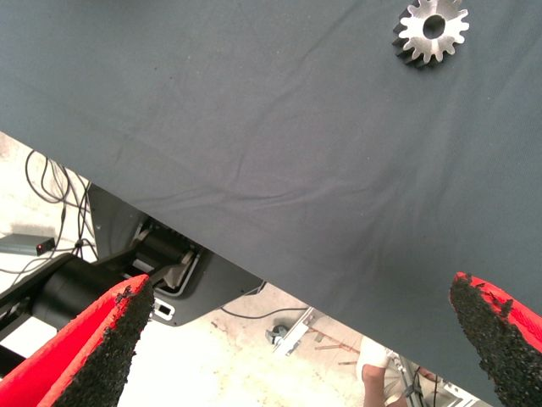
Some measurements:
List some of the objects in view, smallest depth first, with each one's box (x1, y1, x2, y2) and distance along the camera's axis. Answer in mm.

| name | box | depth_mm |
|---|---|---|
| silver metal gear | [394, 0, 469, 66] | 257 |
| black power adapter | [0, 233, 55, 256] | 1269 |

